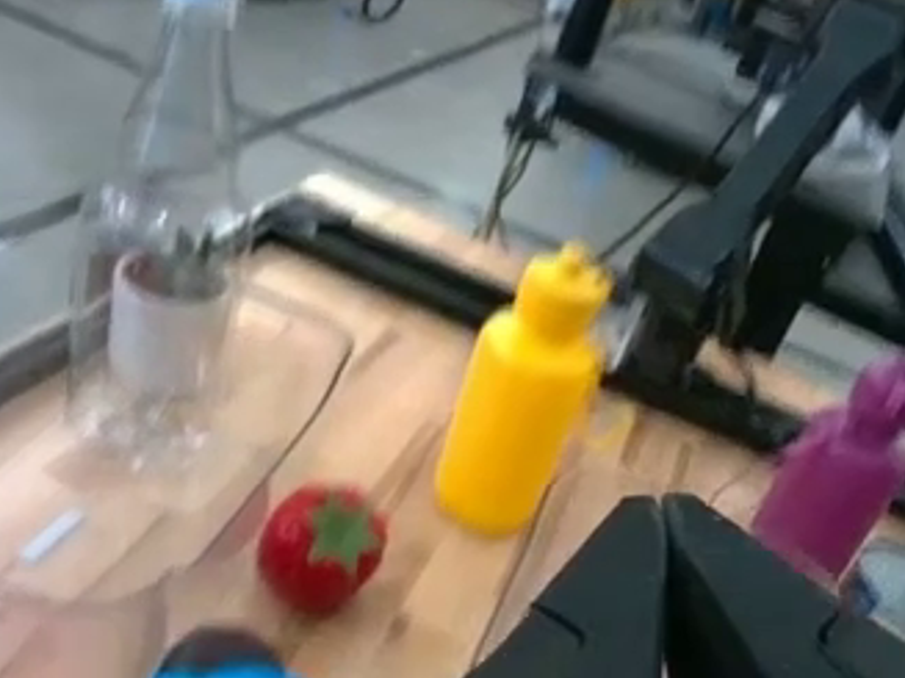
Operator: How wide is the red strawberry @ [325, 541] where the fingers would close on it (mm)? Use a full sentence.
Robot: The span of the red strawberry @ [325, 541] from edge to edge is 68 mm.
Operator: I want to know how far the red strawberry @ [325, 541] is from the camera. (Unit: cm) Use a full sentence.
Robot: The z-distance from the camera to the red strawberry @ [325, 541] is 46.5 cm.
